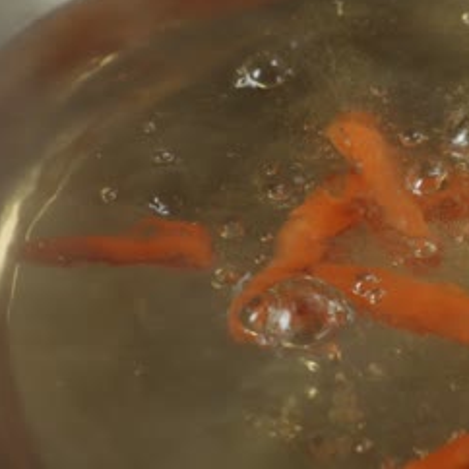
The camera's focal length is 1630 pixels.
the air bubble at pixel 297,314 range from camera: 41.8 cm
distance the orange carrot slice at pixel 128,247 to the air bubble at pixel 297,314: 5.4 cm
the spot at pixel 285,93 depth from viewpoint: 47.5 cm
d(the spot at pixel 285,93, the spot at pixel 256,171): 3.2 cm
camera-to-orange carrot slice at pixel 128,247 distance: 44.0 cm
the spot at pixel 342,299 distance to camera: 42.3 cm
